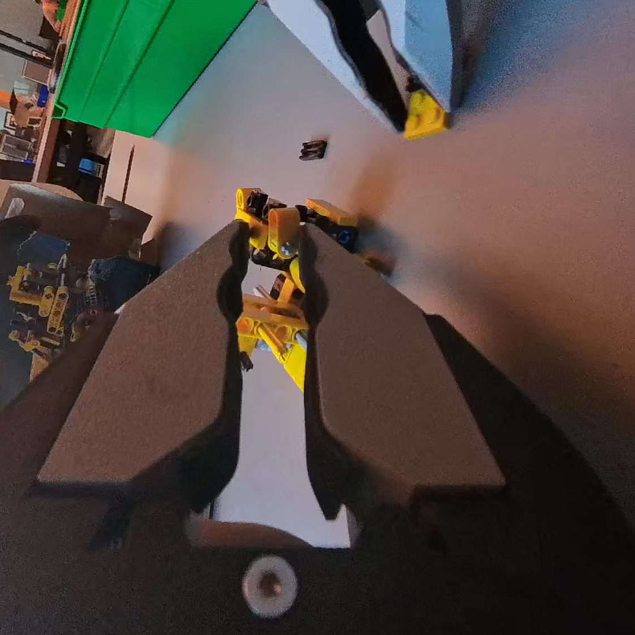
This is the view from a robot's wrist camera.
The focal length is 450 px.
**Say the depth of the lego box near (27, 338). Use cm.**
28.8 cm or so.

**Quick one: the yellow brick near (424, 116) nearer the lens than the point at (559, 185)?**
nope

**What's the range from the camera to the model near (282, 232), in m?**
Around 0.138 m.

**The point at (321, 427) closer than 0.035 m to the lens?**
nope

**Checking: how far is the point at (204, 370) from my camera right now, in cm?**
It's about 8.1 cm away.

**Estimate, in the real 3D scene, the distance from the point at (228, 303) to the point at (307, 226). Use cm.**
Somewhere around 3.6 cm.

